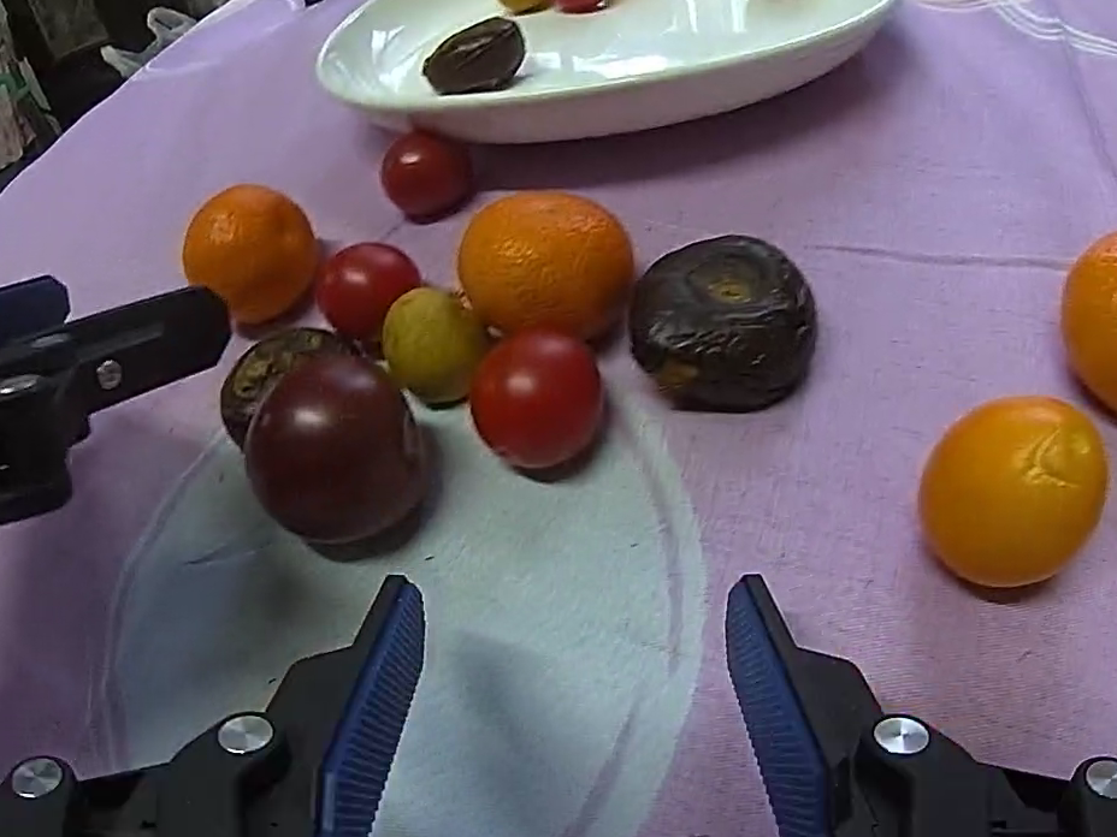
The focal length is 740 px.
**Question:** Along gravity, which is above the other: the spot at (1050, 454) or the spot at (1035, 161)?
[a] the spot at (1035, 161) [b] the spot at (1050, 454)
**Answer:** b

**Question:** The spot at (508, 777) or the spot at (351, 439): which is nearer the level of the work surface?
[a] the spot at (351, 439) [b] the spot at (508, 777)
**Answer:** b

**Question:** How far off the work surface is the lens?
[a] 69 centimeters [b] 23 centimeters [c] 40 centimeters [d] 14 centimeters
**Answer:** d

